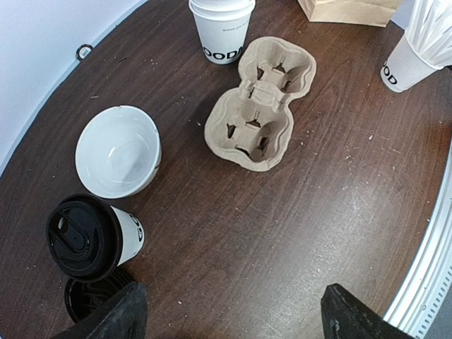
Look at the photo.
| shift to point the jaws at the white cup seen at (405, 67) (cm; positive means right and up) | 28.4, 13.1 |
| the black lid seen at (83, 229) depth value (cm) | 18.6 |
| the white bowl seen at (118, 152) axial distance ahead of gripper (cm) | 22.8 |
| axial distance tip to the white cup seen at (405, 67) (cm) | 28.2 |
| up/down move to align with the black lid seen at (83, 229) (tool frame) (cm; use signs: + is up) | -3.4 |
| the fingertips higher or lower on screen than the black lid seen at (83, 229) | lower |
